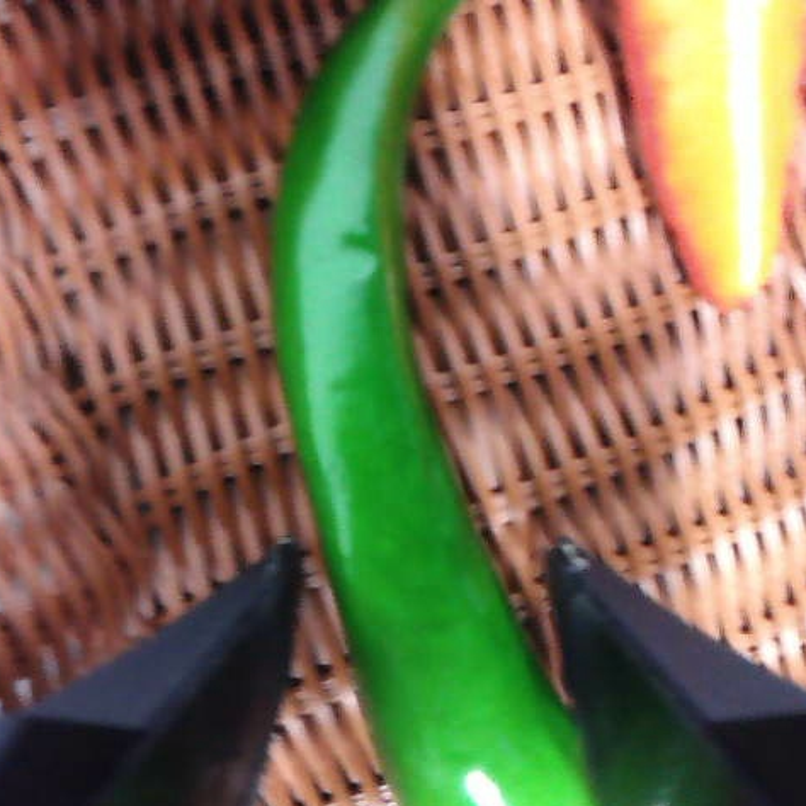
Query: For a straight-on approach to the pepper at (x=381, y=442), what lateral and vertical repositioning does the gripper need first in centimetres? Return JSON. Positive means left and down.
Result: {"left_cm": 0.8, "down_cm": -2.6}
